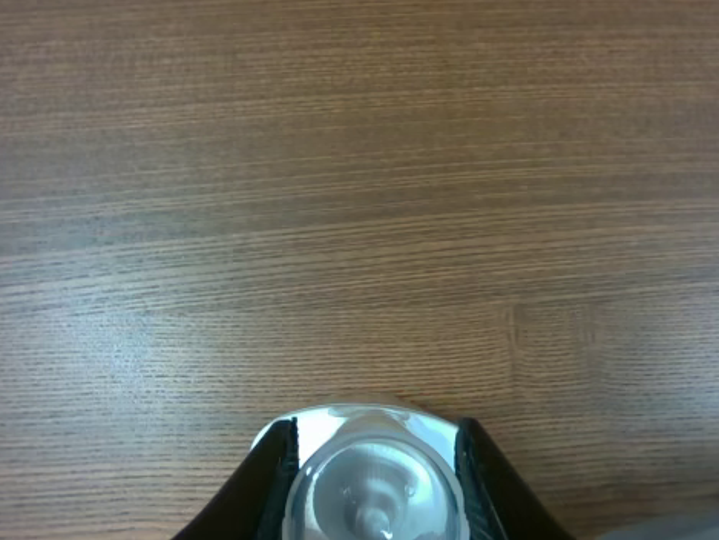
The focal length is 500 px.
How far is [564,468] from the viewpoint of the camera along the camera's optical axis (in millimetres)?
212

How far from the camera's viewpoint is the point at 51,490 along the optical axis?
211 mm

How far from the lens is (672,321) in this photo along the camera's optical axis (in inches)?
8.93

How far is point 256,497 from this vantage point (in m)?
0.066

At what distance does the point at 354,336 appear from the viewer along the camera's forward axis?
0.225 meters

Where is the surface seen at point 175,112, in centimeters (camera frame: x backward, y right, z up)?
(-25.0, -9.1, 7.8)

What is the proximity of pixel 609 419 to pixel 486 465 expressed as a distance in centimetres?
17.5

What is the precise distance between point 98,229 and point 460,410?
18.6 cm

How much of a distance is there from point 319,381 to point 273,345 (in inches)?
1.02

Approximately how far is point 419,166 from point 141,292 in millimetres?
143

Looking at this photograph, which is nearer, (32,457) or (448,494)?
(448,494)

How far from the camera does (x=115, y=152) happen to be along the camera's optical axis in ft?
0.805

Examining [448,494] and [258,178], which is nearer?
[448,494]

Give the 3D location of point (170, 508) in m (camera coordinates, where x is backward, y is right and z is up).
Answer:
(-0.209, -0.078, -0.099)

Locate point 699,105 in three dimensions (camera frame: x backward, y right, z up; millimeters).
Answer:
(-252, 180, 87)

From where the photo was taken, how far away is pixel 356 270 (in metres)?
0.232

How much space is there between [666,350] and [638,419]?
0.035 m

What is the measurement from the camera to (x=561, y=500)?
0.688ft

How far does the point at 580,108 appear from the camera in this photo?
252 millimetres

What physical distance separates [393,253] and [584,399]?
0.357 ft
